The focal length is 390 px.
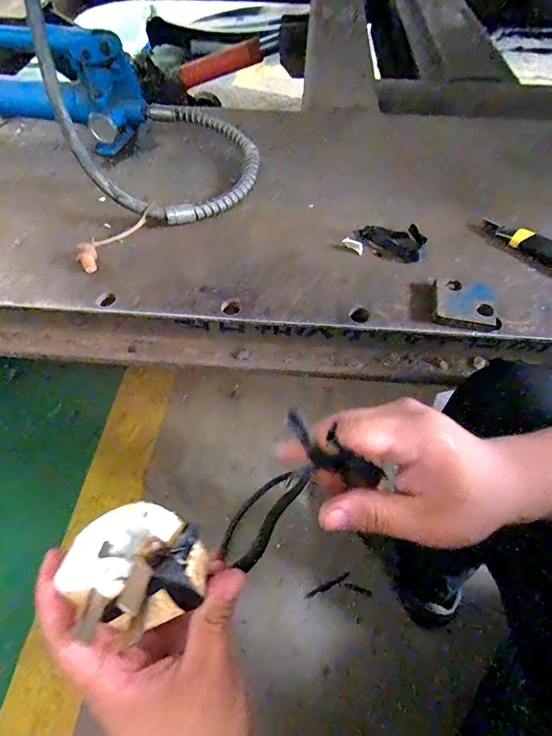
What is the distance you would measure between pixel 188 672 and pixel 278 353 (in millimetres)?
381

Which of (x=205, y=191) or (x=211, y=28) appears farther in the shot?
(x=211, y=28)

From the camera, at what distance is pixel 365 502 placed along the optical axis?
0.220m

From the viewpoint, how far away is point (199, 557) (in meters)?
0.235

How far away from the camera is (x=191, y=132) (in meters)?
0.635

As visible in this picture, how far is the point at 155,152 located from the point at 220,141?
10.7 centimetres

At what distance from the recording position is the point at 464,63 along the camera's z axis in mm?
287

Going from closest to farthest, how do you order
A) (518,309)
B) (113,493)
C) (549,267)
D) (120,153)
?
(518,309), (549,267), (120,153), (113,493)

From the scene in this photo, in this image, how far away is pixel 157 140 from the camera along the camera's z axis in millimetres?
638

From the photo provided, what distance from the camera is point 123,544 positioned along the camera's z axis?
0.231m

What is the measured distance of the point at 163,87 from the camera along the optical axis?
1159mm

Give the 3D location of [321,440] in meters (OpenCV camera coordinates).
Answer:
(0.026, 0.042, 0.223)

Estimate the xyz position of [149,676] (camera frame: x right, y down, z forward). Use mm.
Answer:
(-68, 166, 210)

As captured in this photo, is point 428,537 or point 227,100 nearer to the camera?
point 428,537

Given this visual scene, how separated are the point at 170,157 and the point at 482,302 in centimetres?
51.2

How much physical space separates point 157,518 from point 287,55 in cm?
143.1

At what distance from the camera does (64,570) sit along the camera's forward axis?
0.711ft

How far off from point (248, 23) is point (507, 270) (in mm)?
2094

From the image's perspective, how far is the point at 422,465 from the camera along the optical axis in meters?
0.216

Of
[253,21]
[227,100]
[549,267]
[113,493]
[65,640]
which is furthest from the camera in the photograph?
[253,21]

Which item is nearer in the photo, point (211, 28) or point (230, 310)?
point (230, 310)

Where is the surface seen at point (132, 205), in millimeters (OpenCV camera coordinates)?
(-186, -209, 503)
